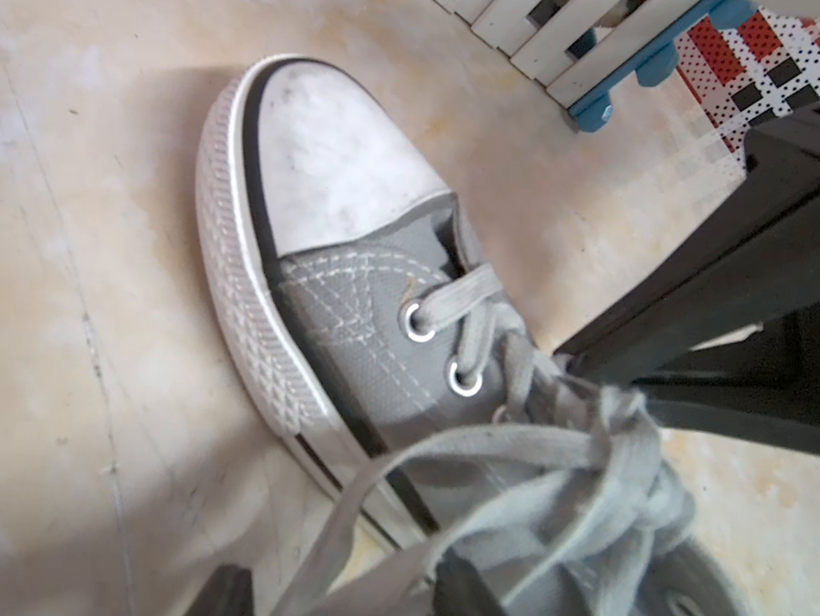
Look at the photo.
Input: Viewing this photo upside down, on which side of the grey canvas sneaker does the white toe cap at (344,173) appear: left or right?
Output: right
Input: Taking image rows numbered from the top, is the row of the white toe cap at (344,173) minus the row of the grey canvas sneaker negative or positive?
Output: negative
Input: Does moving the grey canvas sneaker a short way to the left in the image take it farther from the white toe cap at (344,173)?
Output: no
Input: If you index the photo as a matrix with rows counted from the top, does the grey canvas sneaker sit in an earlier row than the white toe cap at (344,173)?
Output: no
